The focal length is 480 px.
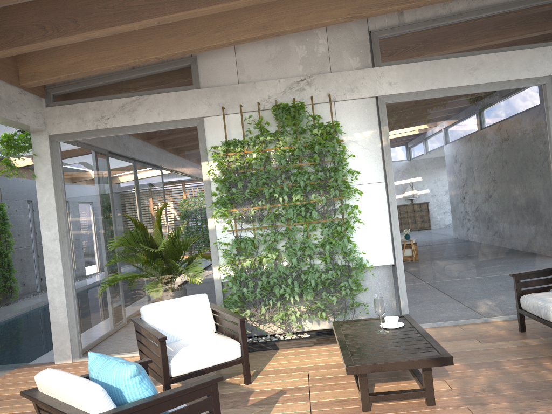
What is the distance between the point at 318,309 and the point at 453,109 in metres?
2.71

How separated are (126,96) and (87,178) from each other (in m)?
1.06

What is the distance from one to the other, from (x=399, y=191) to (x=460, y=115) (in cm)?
109

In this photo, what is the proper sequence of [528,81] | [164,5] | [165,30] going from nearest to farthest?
[164,5]
[165,30]
[528,81]

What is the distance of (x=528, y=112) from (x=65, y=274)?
5.59m

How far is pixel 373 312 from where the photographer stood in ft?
18.0

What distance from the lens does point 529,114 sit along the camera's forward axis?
5.36m

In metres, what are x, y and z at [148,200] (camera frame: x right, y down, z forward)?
(-1.48, -0.07, 5.55)

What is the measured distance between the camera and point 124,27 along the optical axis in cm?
417

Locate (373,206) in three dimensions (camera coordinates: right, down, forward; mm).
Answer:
(1102, -3, 5416)

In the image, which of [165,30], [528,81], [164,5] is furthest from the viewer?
[528,81]

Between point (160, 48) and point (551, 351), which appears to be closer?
point (551, 351)

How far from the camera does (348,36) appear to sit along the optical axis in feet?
17.8

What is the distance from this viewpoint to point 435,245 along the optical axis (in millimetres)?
5404

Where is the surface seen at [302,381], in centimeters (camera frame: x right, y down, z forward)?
(23, 151, 414)

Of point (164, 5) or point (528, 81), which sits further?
point (528, 81)

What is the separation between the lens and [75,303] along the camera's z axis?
559cm

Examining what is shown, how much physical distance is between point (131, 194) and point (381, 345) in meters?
3.38

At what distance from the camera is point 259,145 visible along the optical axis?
5316 mm

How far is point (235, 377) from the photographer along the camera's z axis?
443 cm

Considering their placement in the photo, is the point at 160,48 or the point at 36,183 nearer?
the point at 160,48

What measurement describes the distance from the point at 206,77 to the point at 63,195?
2.17 metres

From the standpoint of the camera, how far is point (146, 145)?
18.2ft
